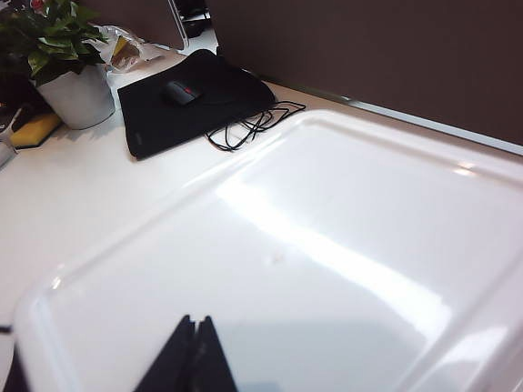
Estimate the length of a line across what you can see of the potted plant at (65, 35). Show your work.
Physical size ≈ 17.6 cm
Edges: (35, 84), (83, 8)
Apparent size = √((83 − 35)² + (84 − 8)²) = 90 px
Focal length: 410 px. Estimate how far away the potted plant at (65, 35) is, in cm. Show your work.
Depth = focal length × physical size / apparent size = 410 × 17.6 / 90 = 80.2 cm
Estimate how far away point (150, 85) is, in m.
0.954
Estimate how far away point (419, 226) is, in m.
0.426
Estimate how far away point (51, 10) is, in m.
0.819
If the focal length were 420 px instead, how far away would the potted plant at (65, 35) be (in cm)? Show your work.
Depth = focal length × physical size / apparent size = 420 × 17.6 / 90 = 82.1 cm
